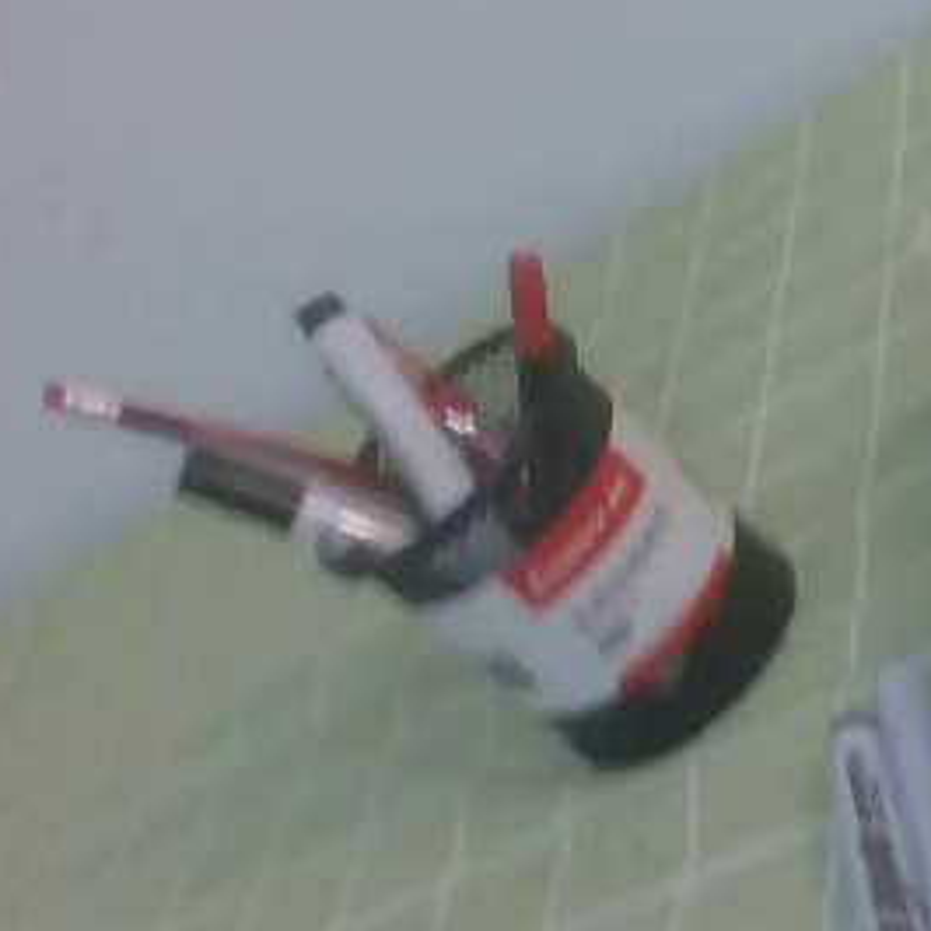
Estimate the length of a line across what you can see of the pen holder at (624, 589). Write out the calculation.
True size ≈ 7.5 cm
Opposite edges: (490, 670), (656, 445)
Size in the image = √((656 - 490)² + (670 - 445)²) = 280 px
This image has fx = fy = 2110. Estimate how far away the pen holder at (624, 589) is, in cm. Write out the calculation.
Distance from the camera = focal length · true size / size in the image = 2110 · 7.5 / 280 = 56.5 cm
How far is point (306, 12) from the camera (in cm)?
81.5
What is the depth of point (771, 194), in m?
0.79
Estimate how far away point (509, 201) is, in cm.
86.7
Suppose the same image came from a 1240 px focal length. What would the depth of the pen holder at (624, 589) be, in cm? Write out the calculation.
Distance from the camera = focal length · true size / size in the image = 1240 · 7.5 / 280 = 33.2 cm
